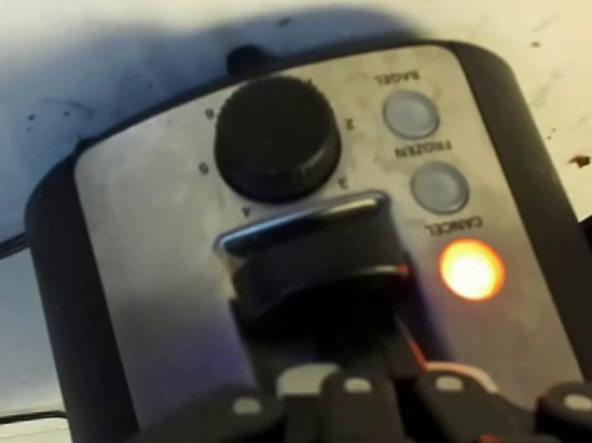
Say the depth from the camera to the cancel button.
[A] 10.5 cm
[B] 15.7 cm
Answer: [B] 15.7 cm
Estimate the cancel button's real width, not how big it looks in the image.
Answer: 1.3 cm
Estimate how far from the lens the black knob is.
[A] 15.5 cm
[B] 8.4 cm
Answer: [A] 15.5 cm
